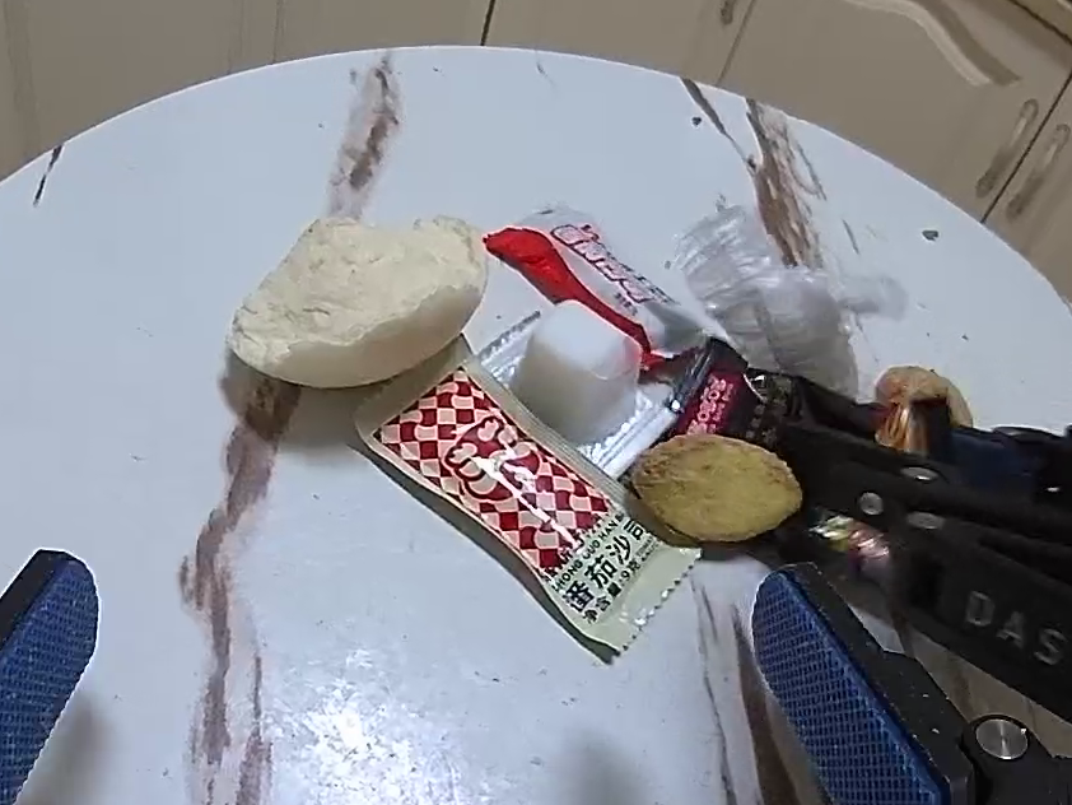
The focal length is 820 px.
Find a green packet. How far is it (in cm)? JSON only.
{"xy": [444, 424], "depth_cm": 20.9}
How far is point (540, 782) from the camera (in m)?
0.156
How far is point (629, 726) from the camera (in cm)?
16.7
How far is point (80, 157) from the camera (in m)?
0.268
